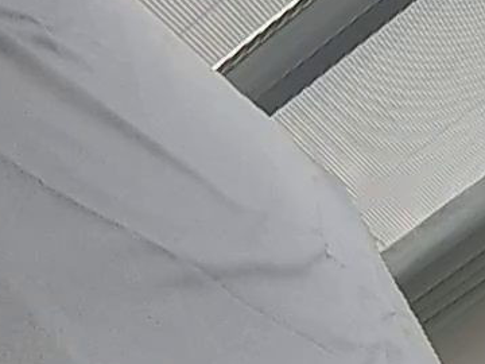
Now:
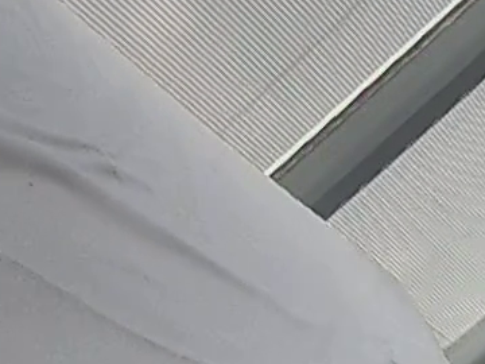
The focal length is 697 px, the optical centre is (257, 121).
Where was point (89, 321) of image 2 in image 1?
[15, 178]
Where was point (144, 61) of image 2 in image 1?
out of view
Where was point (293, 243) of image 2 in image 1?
[233, 133]
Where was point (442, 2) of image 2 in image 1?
out of view
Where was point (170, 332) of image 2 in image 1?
[97, 197]
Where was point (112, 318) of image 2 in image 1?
[39, 178]
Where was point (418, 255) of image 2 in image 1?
[360, 156]
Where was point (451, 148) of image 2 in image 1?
[399, 52]
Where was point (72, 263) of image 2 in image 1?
[1, 123]
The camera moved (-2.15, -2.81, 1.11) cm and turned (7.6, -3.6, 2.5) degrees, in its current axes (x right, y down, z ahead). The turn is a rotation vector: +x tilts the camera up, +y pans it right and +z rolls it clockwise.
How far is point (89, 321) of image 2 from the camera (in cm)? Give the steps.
Same point in image 1: (15, 178)
Lens distortion: too large to triangulate
Depth ≈ 46.5 cm
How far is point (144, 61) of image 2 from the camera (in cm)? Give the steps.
Same point in image 1: out of view, so can't triangulate
Depth ≈ 128.9 cm
